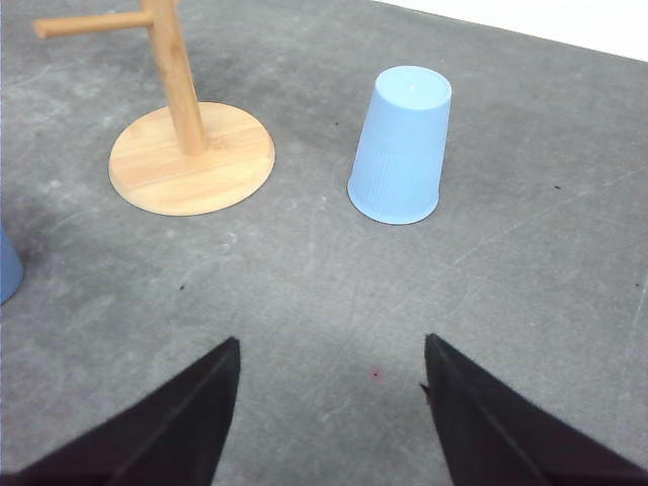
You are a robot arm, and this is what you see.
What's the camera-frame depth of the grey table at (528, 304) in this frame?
Its depth is about 35.1cm.
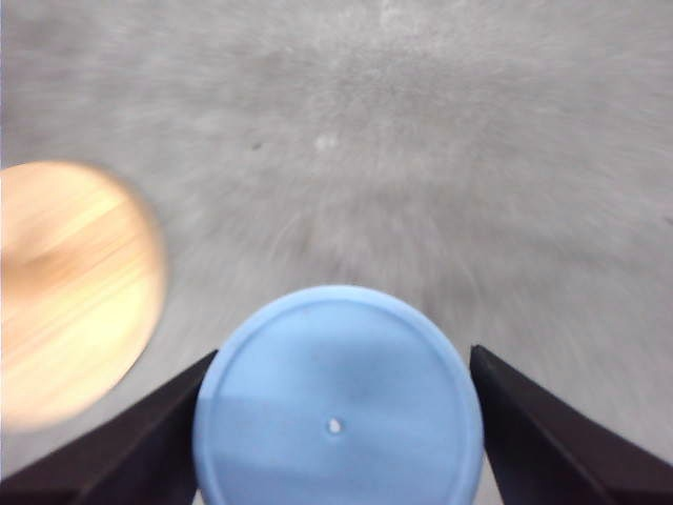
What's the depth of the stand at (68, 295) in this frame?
Its depth is about 25.7cm.
